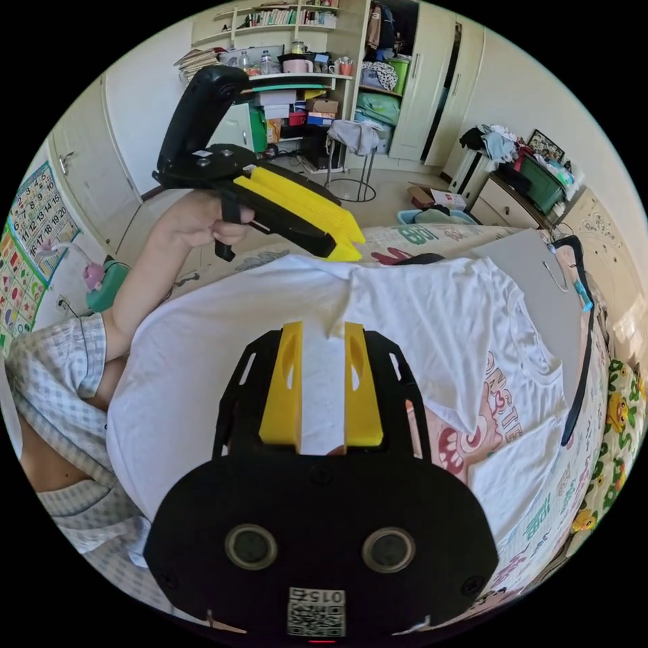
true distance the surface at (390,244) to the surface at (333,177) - 1760 millimeters
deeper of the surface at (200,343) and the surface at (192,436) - The surface at (200,343)
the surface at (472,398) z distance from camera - 202 millimeters
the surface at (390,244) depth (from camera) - 341 millimeters
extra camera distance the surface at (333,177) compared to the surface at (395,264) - 1220 millimeters
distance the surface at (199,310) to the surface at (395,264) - 320 millimeters
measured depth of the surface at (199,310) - 234 millimeters
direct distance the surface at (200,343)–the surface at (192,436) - 117 millimeters
